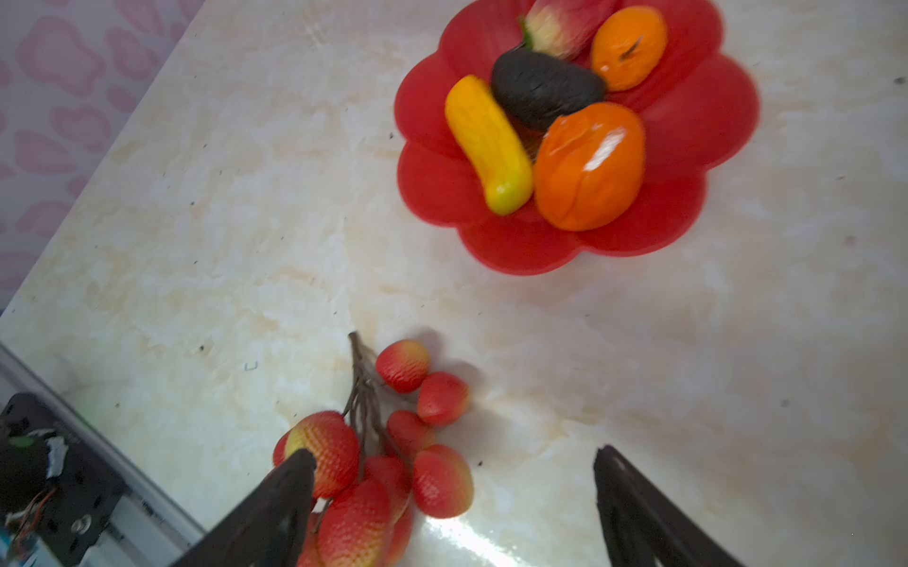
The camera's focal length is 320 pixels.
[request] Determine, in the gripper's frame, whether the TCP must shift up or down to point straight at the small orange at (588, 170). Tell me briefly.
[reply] Go up.
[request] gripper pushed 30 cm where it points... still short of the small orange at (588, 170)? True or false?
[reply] False.
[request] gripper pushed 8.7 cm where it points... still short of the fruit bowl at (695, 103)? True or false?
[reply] True.
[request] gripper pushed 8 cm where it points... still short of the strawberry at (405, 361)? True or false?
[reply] True.
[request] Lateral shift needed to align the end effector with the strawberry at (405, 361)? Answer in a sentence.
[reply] With respect to the gripper tips, the lateral displacement of the strawberry at (405, 361) is 3.1 cm left.
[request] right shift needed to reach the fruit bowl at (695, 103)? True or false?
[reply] True.
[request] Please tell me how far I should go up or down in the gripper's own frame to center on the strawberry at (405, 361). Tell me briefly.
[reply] Go 6.1 cm down.
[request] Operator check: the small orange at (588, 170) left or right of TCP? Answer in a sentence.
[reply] Measured against the claw, the small orange at (588, 170) lies right.
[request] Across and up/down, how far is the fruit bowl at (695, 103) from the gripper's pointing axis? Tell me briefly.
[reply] Move the gripper 17.5 cm right and 9.3 cm up.
